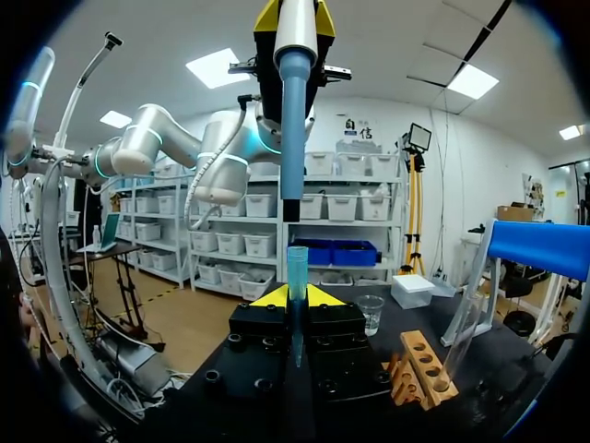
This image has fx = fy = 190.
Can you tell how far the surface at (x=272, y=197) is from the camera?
About 199 cm.

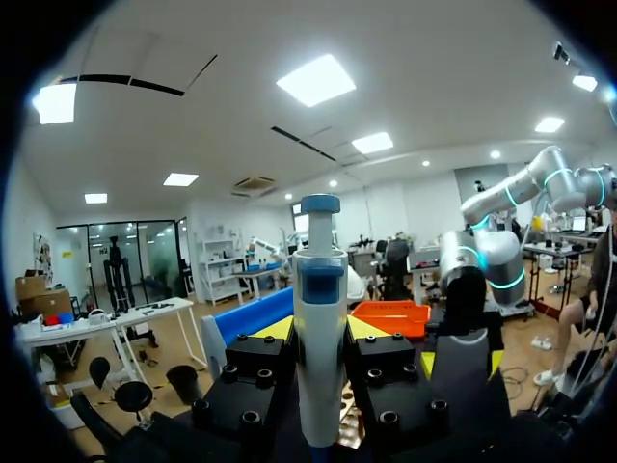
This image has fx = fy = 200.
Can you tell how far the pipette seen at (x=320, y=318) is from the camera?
About 9 cm.

